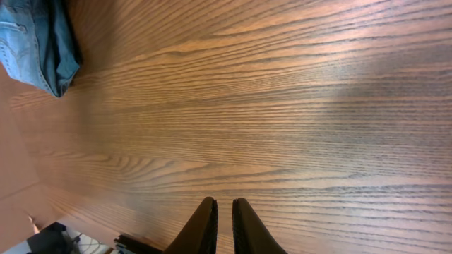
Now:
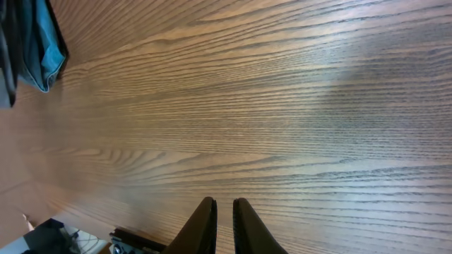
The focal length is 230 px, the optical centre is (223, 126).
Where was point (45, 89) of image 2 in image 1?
[58, 95]
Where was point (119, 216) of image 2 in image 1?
[124, 223]
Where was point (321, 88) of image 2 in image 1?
[331, 104]
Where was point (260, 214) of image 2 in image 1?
[267, 225]
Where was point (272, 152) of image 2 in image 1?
[280, 164]
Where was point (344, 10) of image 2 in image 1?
[355, 30]
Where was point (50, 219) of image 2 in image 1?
[55, 222]
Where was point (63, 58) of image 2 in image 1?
[77, 66]
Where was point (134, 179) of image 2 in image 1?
[141, 186]
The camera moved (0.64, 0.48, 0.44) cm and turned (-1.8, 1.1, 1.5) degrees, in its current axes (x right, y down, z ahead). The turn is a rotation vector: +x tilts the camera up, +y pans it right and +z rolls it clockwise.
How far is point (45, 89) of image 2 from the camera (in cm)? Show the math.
In image 1: (58, 95)
Lens distortion: small
Corrected for the turn = (58, 95) rotated by (1.8, -1.1, -1.5) degrees = (50, 92)
Parallax in x = 50 − 45 = 5 px, too small to triangulate
Estimated depth ≈ 41.8 cm
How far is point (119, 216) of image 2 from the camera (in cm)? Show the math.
In image 1: (124, 223)
Lens distortion: small
Corrected for the turn = (124, 223) rotated by (1.8, -1.1, -1.5) degrees = (123, 218)
Parallax in x = 123 − 119 = 4 px, too small to triangulate
Estimated depth ≈ 51.1 cm
